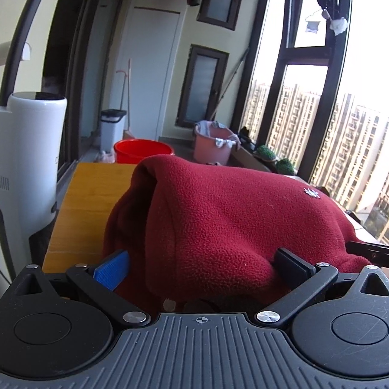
Q: depth of the white vacuum dock at pixel (25, 166)
(Unit: m)
A: 0.28 m.
Q: Along the viewing direction, how far away is the red fleece garment at pixel (231, 221)? (Unit: m)
A: 0.13 m.
Q: Figure out whether the wooden table at pixel (91, 203) or the point at (350, 210) is nearer the camera.
A: The wooden table at pixel (91, 203).
Q: Along the viewing direction, how far away is the point at (163, 136)? (Unit: m)
A: 2.60 m.
